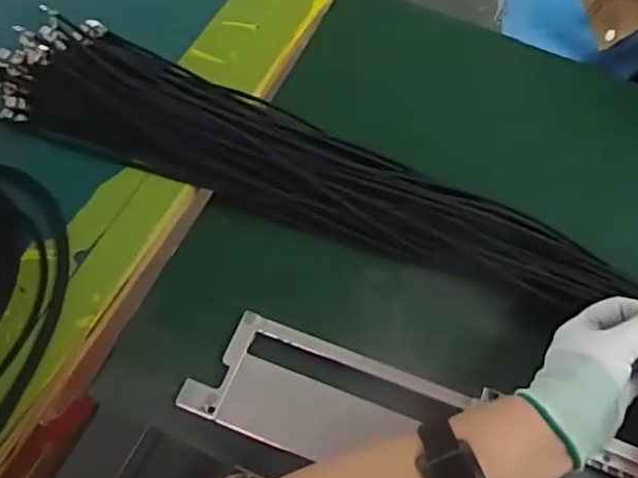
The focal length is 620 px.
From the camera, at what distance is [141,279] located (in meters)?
0.514

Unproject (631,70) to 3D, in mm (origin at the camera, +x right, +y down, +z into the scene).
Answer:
(391, -211, 767)

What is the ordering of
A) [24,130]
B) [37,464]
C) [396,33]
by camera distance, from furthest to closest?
1. [37,464]
2. [396,33]
3. [24,130]

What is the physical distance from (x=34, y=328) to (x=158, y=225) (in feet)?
0.412

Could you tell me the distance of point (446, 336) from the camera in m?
0.499

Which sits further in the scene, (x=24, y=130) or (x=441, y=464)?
(x=24, y=130)

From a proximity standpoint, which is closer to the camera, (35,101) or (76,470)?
(35,101)

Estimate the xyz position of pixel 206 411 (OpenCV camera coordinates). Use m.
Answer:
(-0.084, 0.131, 0.466)

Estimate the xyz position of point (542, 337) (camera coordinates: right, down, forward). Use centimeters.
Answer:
(17.5, 7.8, 47.9)

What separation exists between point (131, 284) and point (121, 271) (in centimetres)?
1.4

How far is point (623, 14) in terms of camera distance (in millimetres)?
739

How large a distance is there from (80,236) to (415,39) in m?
0.405

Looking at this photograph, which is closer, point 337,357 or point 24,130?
point 337,357

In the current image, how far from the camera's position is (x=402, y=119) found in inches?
26.94

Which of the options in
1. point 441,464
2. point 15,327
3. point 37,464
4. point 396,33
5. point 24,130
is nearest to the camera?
point 441,464

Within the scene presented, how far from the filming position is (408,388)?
1.542 ft

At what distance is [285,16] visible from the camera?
2.047 feet

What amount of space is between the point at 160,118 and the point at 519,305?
0.348 m

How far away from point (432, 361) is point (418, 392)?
0.033 m

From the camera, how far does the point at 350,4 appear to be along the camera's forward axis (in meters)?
0.646

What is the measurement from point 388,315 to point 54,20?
41.5 cm

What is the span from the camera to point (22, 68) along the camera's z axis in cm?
56.3

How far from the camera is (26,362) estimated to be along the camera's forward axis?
0.470 metres
